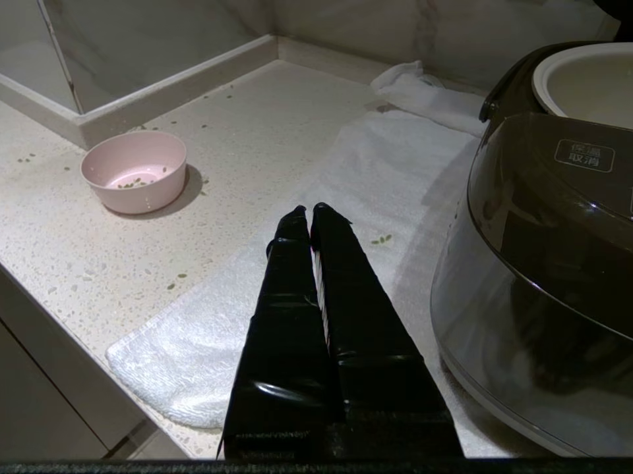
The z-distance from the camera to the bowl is 53.4 cm.
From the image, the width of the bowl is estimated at 11.8 cm.
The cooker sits 17.8 cm from the camera.
